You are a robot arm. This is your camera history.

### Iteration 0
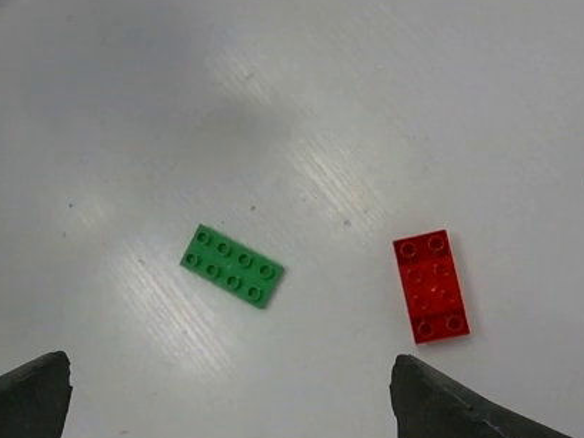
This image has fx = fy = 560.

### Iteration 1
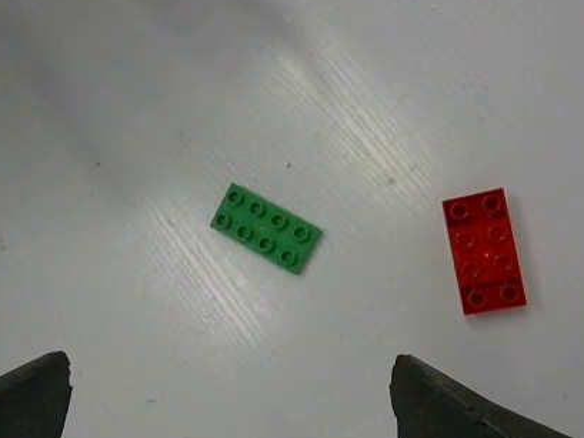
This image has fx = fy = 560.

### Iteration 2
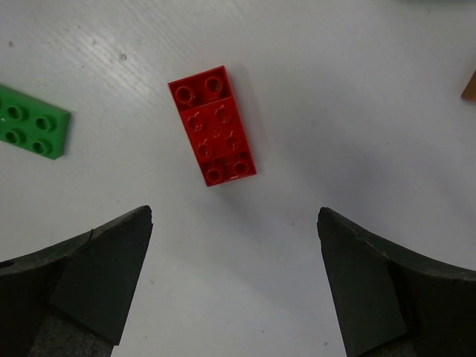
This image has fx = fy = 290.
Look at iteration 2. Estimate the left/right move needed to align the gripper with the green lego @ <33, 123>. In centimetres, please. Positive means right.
-11.9
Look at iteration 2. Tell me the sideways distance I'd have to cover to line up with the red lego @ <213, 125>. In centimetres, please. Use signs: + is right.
-1.2
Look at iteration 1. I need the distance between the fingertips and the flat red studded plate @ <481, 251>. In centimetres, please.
20.1
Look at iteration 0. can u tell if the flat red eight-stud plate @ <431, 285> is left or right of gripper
right
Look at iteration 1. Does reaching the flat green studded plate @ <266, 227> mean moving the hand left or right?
right
